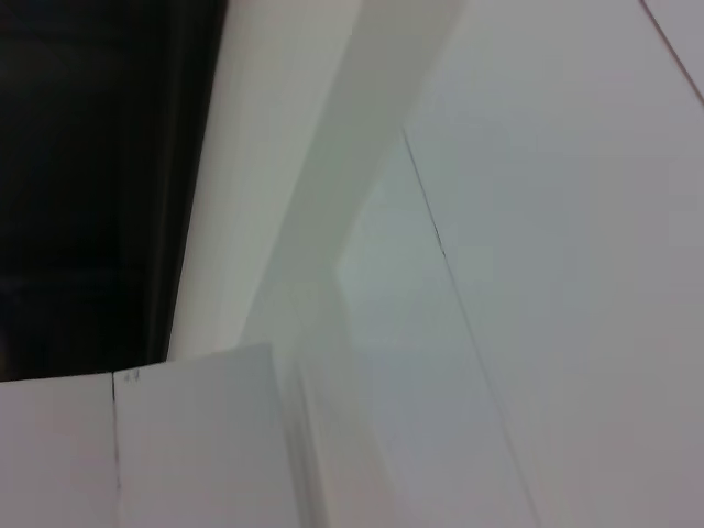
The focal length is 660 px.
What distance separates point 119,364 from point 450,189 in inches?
133.58

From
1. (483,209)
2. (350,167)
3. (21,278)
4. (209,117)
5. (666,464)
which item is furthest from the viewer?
(21,278)

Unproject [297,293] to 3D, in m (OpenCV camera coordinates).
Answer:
(-0.123, 0.053, 1.320)

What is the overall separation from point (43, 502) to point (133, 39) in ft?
5.09

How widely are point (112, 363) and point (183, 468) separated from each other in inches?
104.61

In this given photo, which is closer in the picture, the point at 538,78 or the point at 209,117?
the point at 538,78

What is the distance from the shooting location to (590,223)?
557 mm

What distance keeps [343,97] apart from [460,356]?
47.2 centimetres

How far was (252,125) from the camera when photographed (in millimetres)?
1563

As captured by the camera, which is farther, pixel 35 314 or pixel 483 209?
pixel 35 314

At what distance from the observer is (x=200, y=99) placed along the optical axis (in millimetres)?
1976

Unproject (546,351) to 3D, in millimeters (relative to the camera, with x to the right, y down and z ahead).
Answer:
(172, 78, 614)

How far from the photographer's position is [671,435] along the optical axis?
1.603 ft

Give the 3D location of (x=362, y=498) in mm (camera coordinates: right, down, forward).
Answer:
(5, 354, 1020)

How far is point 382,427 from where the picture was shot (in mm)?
947

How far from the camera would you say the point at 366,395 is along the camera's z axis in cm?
100.1

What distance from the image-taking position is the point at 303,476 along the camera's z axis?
4.288ft

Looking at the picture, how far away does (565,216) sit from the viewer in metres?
0.58

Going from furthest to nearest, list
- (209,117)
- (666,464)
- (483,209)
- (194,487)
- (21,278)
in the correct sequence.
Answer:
1. (21,278)
2. (209,117)
3. (194,487)
4. (483,209)
5. (666,464)

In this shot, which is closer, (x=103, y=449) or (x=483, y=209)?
(x=483, y=209)

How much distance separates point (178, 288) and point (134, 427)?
1.48 meters

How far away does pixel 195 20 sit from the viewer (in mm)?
1730

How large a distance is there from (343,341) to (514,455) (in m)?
0.47
